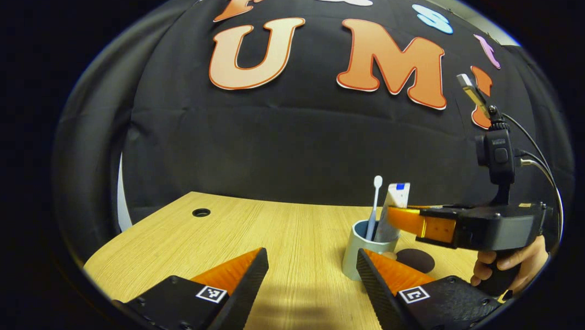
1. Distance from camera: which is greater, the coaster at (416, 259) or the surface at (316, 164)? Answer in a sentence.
Of the coaster at (416, 259) and the surface at (316, 164), the one farther from the camera is the surface at (316, 164).
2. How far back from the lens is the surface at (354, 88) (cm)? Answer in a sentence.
Judging by eye, the surface at (354, 88) is 45.1cm from the camera.
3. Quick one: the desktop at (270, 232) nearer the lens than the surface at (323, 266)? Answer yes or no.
no
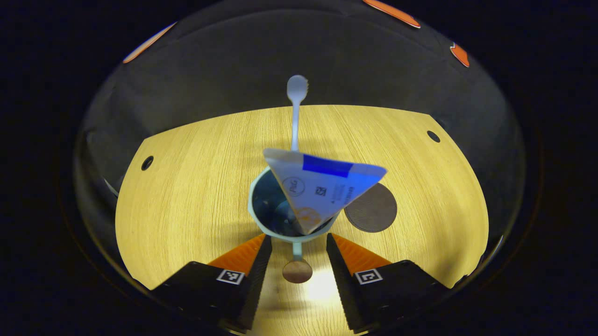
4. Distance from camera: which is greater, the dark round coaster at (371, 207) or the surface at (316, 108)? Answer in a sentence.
Of the dark round coaster at (371, 207) and the surface at (316, 108), the one farther from the camera is the surface at (316, 108).
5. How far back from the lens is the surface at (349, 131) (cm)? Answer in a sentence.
Judging by eye, the surface at (349, 131) is 33.1cm from the camera.
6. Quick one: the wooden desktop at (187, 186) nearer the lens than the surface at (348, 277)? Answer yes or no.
no
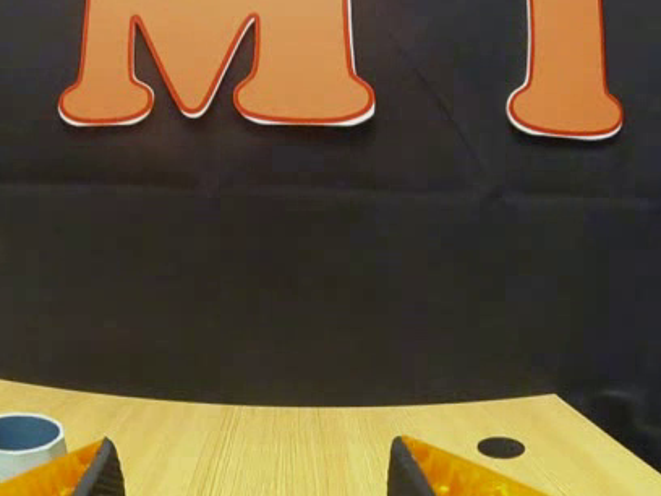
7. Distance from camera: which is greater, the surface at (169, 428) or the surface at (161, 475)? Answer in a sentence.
Of the surface at (169, 428) and the surface at (161, 475), the one farther from the camera is the surface at (169, 428).
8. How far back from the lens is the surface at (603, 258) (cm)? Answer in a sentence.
Judging by eye, the surface at (603, 258) is 61.1cm from the camera.
